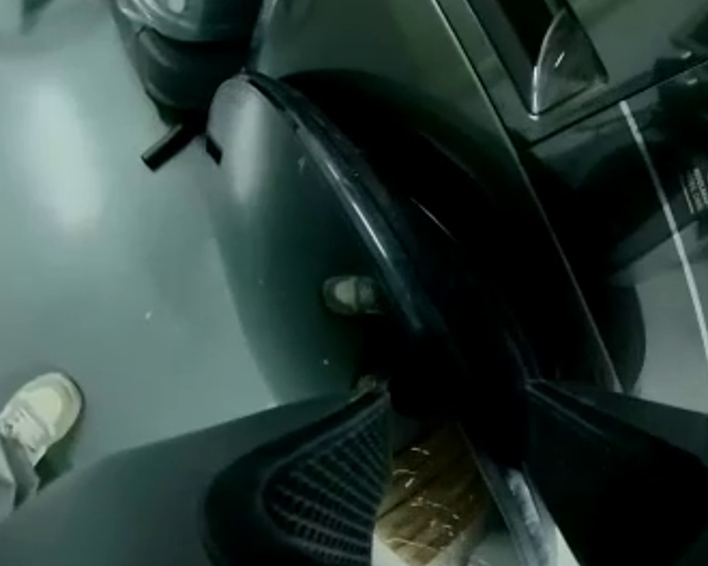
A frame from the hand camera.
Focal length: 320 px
### Next, the distance between the surface at (307, 1) and the surface at (640, 33). Round it. Say it as you would aloud.
eighteen centimetres

### What's the camera's distance to the surface at (307, 1)? Round it. Say it as you would aloud.
sixteen centimetres

### What is the depth value of the surface at (640, 33)? Round it. Say it as you would aloud.
five centimetres

### How far is the surface at (391, 43) from me, looking through this camera? Round it. Say it as you would aloud.
twelve centimetres

### Between the surface at (679, 380) and the surface at (618, 39), what's the distance? Round it. Say it as you would aloud.
fourteen centimetres

### how far between the surface at (391, 43) and the surface at (526, 125)
Round it. Say it as you would aloud.
eight centimetres

### Which is the more distant of the surface at (526, 125) and the surface at (618, 39)?
the surface at (526, 125)

